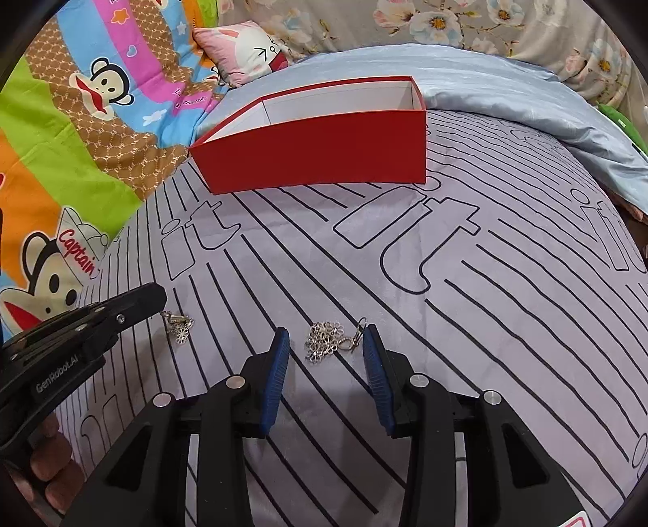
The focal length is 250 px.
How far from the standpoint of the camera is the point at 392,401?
0.069 m

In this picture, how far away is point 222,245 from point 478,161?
0.841 feet

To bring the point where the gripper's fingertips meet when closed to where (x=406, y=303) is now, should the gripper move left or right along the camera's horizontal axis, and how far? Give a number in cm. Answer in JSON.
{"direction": "right", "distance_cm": 4.5}

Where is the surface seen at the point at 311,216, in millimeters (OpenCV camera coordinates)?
(-11, -44, 194)

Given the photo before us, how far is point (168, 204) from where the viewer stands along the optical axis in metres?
0.283

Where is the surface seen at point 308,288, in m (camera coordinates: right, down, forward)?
(-0.010, 0.010, 0.156)

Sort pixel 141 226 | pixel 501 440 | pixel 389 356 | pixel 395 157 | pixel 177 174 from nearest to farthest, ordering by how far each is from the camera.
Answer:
pixel 501 440
pixel 389 356
pixel 395 157
pixel 141 226
pixel 177 174

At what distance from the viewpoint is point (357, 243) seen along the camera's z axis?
0.551 ft

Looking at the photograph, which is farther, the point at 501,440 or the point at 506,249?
the point at 506,249

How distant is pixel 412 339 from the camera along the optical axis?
0.122 m

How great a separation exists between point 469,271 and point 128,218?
0.468 metres

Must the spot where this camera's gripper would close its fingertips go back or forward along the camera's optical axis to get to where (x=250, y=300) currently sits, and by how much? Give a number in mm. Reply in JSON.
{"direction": "forward", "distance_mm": 30}

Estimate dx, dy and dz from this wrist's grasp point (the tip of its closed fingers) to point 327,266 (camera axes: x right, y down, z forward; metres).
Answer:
(0.000, -0.041, 0.033)

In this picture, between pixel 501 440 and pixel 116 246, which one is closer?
pixel 501 440

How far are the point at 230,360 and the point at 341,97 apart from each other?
0.348 m

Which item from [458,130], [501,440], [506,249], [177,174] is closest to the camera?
[501,440]

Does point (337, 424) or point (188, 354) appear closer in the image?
point (337, 424)

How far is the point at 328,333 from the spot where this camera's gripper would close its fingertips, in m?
0.007

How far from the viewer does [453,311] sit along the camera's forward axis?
125mm

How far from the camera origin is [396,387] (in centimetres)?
7.4

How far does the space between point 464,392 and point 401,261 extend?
0.086 m

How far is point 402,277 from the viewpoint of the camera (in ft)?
0.477

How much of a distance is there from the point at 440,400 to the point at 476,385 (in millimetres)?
54

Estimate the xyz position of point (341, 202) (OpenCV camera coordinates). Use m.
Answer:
(0.013, -0.056, 0.196)

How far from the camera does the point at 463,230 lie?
0.506 feet

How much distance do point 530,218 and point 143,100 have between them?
2.561 ft

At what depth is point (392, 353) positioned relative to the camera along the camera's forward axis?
92mm
